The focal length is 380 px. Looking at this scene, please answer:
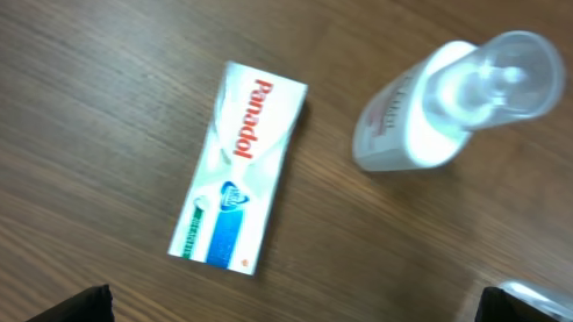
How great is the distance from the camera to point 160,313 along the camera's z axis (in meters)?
0.240

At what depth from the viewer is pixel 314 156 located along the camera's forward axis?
25.6 centimetres

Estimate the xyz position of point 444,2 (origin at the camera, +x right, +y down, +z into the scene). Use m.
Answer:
(0.115, -0.115, 0.273)

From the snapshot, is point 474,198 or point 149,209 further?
point 474,198

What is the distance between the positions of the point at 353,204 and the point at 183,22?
16.6 centimetres

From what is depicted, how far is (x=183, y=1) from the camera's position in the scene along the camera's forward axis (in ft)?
0.834

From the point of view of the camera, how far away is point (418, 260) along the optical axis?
25.9 centimetres

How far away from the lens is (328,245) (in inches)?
9.96

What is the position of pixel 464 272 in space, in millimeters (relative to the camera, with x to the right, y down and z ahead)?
(127, 79, 261)

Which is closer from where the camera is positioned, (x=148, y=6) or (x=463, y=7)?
(x=148, y=6)

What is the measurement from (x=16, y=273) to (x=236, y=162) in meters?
0.154

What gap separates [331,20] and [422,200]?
0.461ft

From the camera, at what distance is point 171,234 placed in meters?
0.243

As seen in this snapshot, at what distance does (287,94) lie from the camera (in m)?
0.228

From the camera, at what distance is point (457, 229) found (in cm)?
26.3

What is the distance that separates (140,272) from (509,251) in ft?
0.842

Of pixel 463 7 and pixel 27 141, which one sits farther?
pixel 463 7
